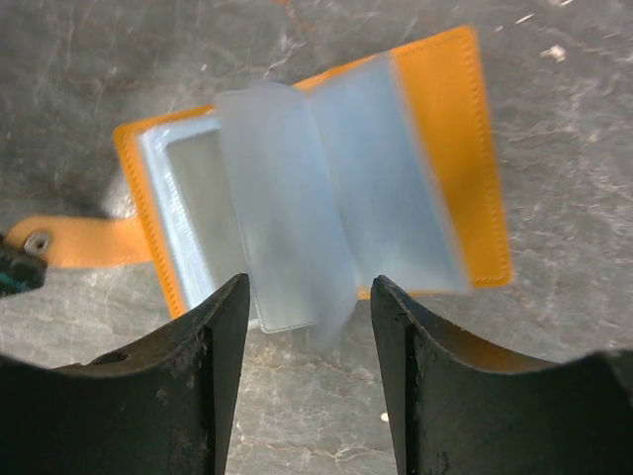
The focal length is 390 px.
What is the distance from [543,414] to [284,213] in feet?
0.444

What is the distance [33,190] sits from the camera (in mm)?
176

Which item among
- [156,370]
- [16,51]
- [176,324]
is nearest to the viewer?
[156,370]

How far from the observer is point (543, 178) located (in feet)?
0.640

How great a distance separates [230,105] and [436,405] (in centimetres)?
13.9

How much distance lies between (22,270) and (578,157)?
0.843 ft

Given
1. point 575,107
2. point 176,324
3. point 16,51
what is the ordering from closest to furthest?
1. point 176,324
2. point 16,51
3. point 575,107

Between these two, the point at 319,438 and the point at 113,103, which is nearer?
the point at 113,103

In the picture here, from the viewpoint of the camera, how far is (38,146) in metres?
0.173

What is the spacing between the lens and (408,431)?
9.5 centimetres

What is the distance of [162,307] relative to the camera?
0.623 feet

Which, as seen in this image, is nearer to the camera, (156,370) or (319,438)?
(156,370)

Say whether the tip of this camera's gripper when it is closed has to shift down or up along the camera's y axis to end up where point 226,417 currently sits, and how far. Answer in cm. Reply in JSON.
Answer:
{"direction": "down", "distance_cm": 3.3}

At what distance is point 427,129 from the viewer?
0.176 metres

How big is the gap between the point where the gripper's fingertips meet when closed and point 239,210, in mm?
47

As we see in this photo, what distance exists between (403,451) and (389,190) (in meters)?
0.109

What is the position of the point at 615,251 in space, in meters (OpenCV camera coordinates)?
(0.161, 0.007, 0.205)

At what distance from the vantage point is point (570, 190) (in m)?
0.197

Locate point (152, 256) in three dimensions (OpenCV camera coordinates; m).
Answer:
(-0.074, 0.008, 0.177)

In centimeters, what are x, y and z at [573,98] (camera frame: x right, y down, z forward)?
(12.8, -6.9, 19.0)

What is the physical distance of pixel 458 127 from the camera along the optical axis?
175 millimetres

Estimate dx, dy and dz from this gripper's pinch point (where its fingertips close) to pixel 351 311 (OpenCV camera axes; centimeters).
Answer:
(2.1, 1.9, 4.8)

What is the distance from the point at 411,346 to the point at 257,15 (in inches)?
6.16

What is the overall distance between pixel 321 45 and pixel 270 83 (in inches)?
1.15

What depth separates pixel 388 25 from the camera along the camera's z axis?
0.580ft

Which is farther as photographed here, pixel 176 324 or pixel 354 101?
pixel 354 101

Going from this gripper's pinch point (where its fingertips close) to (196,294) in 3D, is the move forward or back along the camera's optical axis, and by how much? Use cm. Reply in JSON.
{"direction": "forward", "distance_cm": 2.7}
